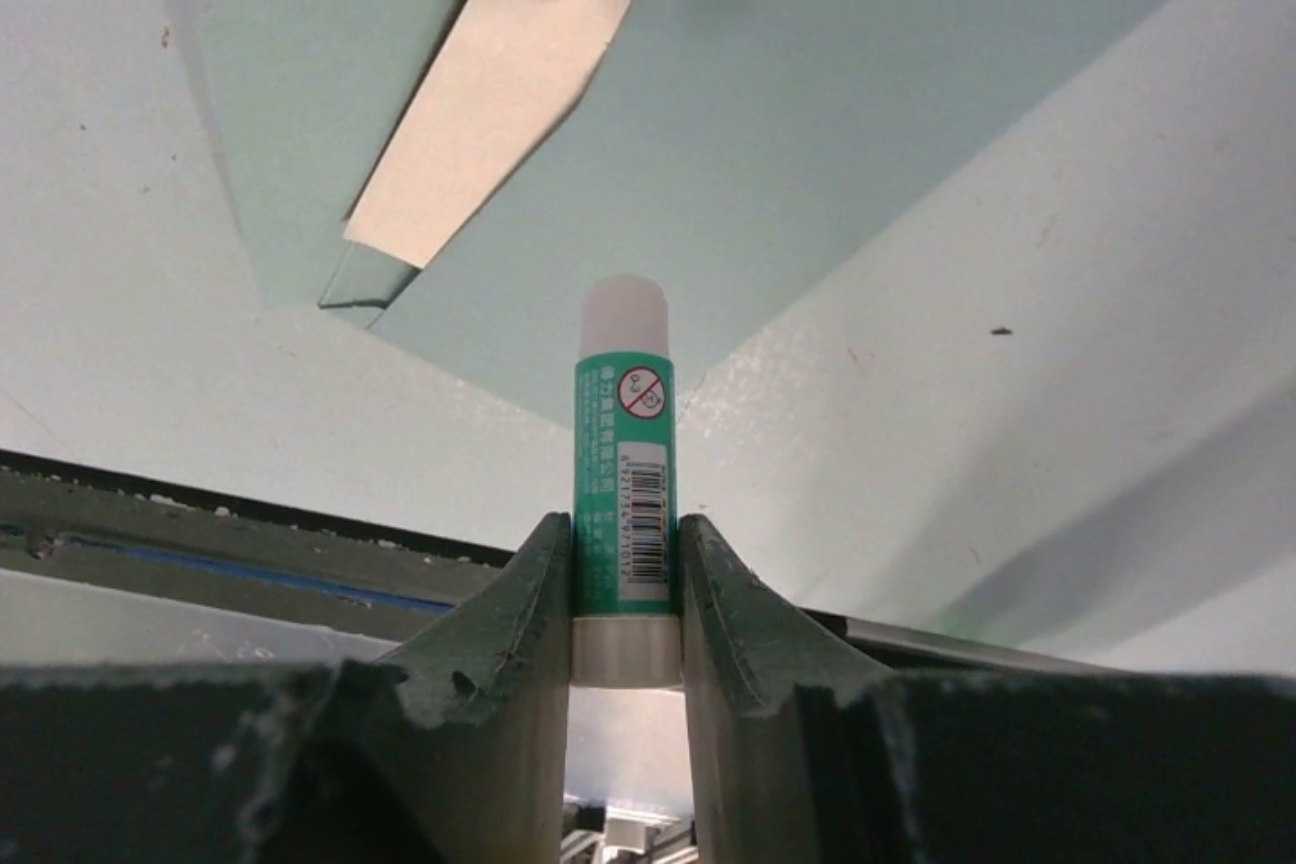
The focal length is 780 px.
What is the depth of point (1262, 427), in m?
0.243
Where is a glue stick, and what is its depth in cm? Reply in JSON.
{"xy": [625, 647], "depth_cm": 12.8}
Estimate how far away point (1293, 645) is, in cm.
36.6
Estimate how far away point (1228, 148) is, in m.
0.171
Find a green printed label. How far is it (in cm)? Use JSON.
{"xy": [625, 382], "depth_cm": 14.3}
